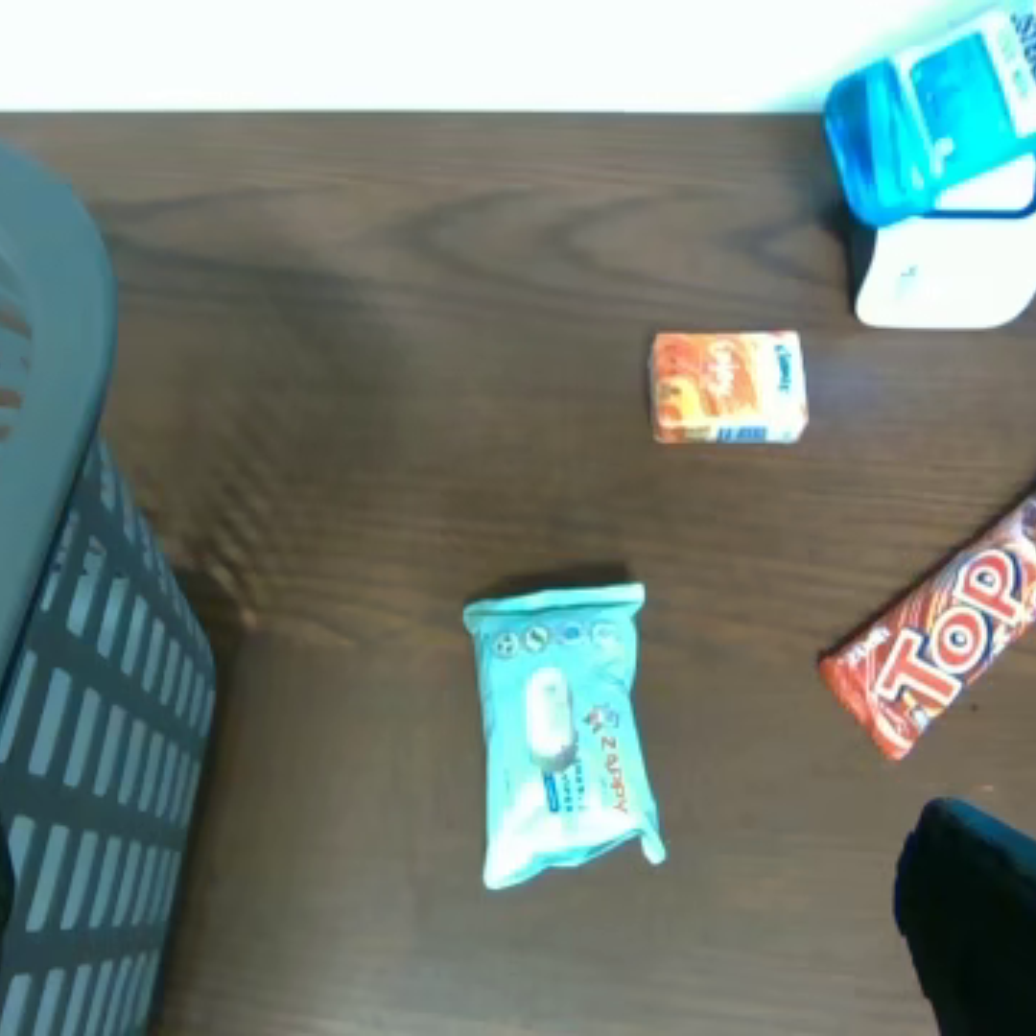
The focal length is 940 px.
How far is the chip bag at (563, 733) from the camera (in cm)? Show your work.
Physical span ≈ 12.1 cm
Endpoints: (552, 590), (574, 866)
Span in pixels = √((574 − 552)² + (866 − 590)²) = 277 px
Depth = focal length × physical span ÷ span in pixels = 940 × 12.1 ÷ 277 = 41.1 cm
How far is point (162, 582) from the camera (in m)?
0.333
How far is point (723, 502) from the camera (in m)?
0.479
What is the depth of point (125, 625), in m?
0.293
